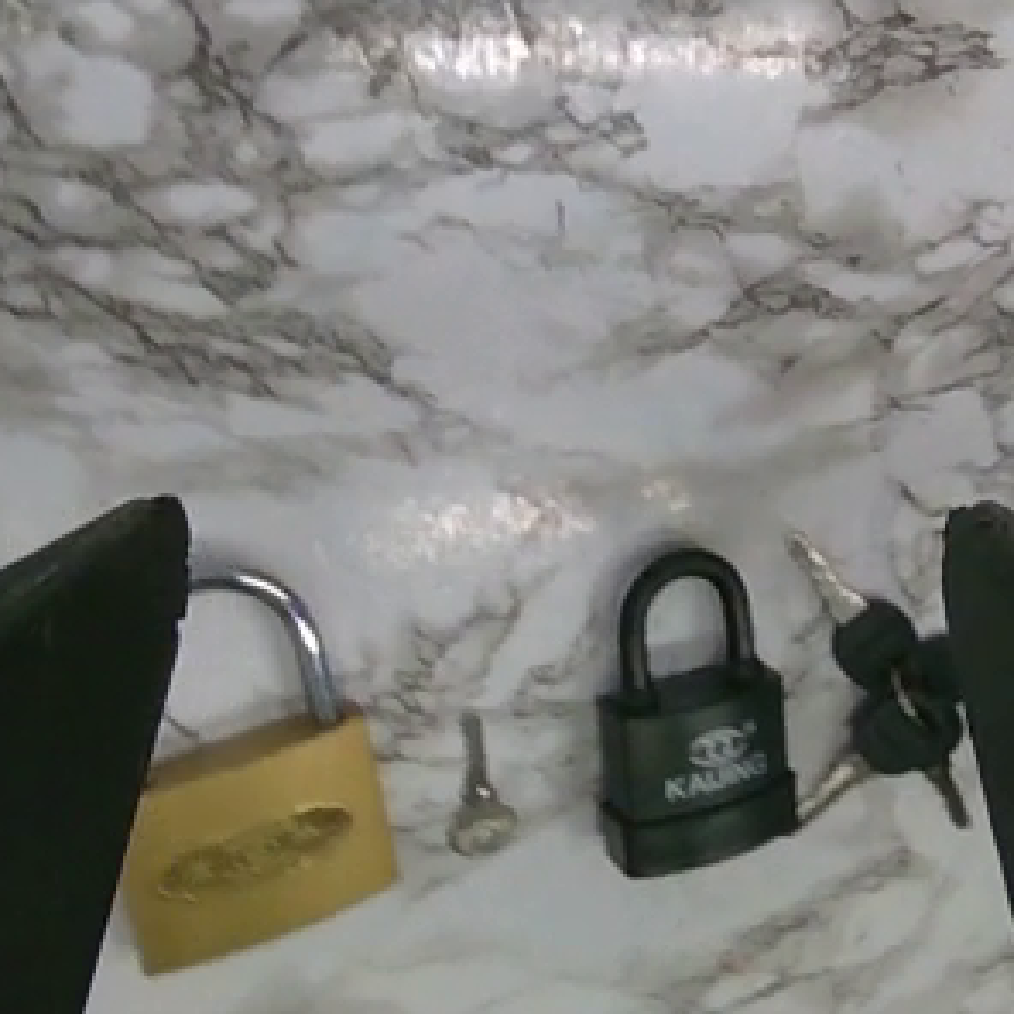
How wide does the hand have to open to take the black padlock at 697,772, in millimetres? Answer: 53 mm
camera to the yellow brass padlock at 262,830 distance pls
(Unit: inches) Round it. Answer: 13 in
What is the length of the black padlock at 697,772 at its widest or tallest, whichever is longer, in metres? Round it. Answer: 0.09 m
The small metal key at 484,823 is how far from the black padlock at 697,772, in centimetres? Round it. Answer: 6 cm
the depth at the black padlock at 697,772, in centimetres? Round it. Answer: 37 cm
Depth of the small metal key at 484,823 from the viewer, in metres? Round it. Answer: 0.38 m
